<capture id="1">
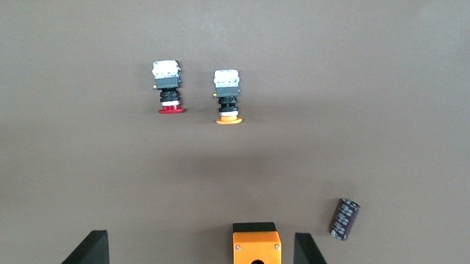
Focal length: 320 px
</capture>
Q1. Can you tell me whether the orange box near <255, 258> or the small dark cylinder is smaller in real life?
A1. the small dark cylinder

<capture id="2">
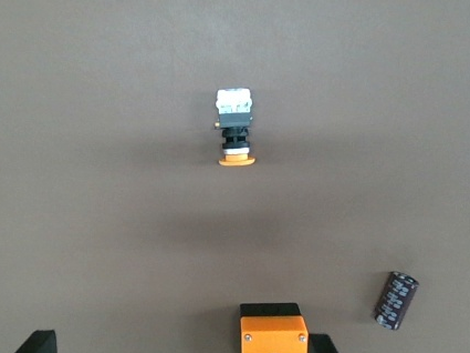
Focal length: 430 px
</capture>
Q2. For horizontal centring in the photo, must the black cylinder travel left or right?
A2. left

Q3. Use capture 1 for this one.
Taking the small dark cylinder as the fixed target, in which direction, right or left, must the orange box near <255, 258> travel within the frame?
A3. right

